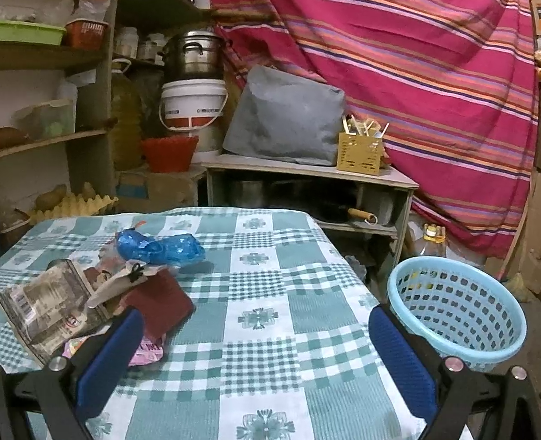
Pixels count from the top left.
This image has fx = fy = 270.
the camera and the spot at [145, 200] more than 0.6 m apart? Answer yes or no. Yes.
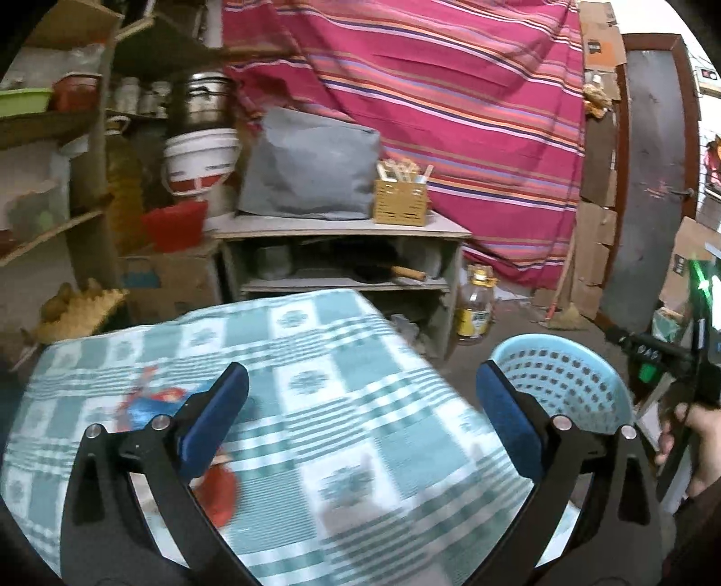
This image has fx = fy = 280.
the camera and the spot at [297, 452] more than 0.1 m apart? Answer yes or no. Yes.
